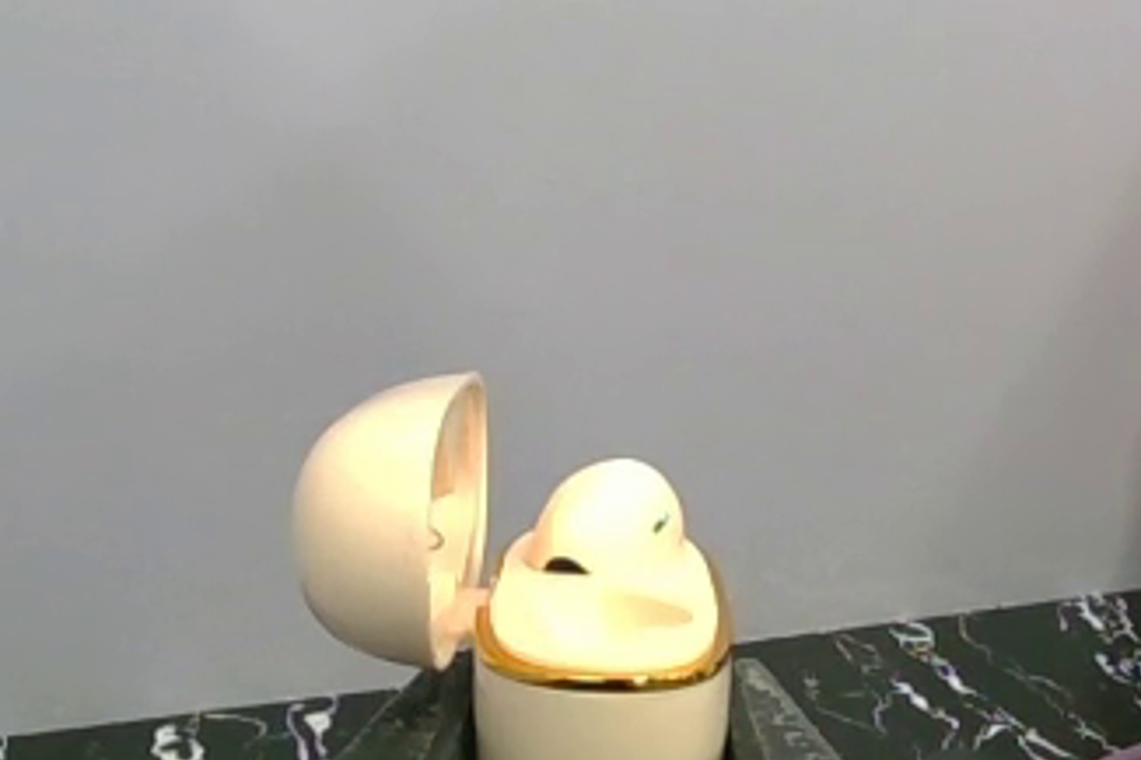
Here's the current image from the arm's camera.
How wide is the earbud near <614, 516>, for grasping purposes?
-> 1.3 cm
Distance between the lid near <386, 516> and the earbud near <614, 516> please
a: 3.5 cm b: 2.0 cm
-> b: 2.0 cm
